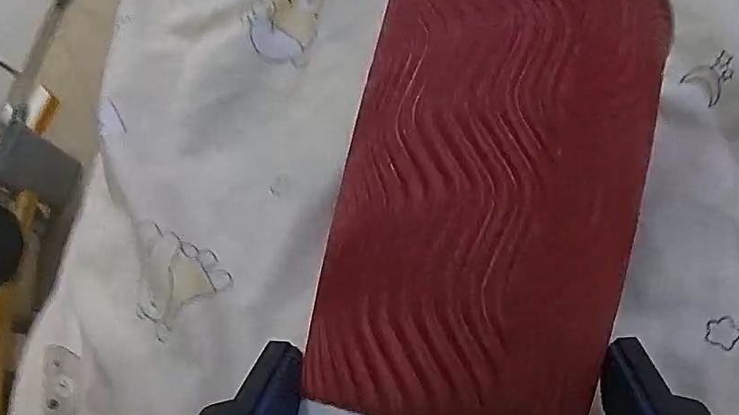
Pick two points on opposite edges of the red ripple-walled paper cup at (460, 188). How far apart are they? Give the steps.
True size: about 6.0 cm
Edge pixels: (347, 162), (635, 229)
Apparent size = sqrt((635 - 347)^2 + (229 - 162)^2) = 296 px
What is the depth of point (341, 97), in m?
0.23
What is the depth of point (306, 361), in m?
0.11
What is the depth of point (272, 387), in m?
0.10
